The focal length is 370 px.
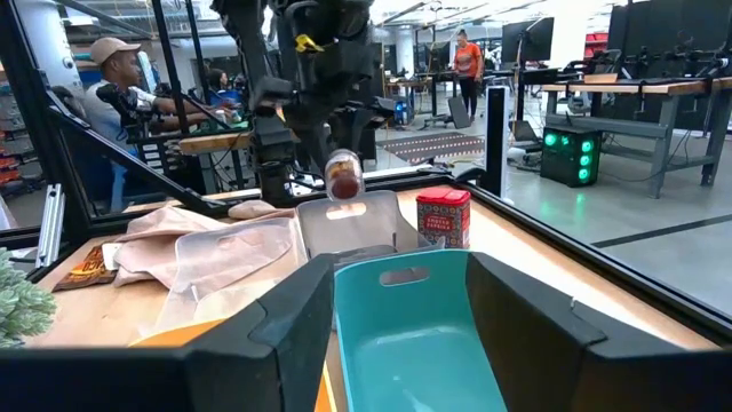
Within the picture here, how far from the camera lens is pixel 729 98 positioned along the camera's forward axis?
292.6 centimetres

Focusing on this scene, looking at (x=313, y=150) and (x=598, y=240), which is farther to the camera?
(x=598, y=240)

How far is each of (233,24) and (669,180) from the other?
12.500ft

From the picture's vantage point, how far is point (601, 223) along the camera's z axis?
2.479 m

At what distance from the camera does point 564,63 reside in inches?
138.21

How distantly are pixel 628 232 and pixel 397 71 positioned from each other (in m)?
3.393

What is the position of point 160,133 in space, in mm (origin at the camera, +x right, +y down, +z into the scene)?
(-1059, -390, 1919)

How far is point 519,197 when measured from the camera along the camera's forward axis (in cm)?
310.7

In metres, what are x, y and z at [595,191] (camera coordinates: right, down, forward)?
(1.931, -0.136, 3.058)

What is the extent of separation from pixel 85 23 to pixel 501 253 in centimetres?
474.3

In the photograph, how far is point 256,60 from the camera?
0.656m

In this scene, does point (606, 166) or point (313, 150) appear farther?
point (606, 166)

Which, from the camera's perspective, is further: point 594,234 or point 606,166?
point 606,166

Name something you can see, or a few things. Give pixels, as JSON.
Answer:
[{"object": "grey tray", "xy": [350, 232]}]

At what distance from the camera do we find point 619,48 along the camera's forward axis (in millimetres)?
3188

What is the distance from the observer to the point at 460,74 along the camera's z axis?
4543 mm

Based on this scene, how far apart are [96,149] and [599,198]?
3262 mm

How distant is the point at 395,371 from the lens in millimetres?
317
